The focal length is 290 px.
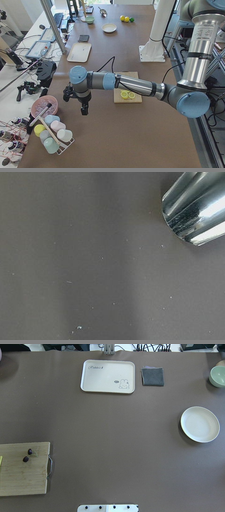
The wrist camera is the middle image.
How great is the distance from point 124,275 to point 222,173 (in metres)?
0.165

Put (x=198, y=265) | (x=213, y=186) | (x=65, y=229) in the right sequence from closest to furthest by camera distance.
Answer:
(x=213, y=186) → (x=198, y=265) → (x=65, y=229)

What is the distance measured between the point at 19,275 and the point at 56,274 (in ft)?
0.155

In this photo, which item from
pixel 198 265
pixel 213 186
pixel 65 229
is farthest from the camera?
pixel 65 229

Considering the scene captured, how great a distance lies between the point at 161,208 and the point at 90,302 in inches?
5.76

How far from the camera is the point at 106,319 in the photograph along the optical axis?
1.217 ft

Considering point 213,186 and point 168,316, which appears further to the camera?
point 168,316

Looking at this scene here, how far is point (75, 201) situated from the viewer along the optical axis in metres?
0.363

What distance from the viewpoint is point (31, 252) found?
378 millimetres

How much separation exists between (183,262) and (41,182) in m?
0.203

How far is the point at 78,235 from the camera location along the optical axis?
36.7cm

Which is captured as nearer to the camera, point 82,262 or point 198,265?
point 198,265

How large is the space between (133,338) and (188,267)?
0.362 ft

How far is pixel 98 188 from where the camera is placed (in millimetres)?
357

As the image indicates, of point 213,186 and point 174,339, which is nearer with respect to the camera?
point 213,186

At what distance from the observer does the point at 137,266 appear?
1.176 feet

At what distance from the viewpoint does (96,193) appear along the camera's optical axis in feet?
1.175

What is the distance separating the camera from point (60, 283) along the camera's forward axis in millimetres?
376

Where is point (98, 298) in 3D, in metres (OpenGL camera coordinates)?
(-0.017, -0.052, -0.370)

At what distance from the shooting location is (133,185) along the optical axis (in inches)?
13.78

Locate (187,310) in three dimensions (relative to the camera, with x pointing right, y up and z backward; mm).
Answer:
(90, -66, -354)

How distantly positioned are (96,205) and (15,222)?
0.348 feet

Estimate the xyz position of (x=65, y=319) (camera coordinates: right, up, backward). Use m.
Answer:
(-0.058, -0.078, -0.379)
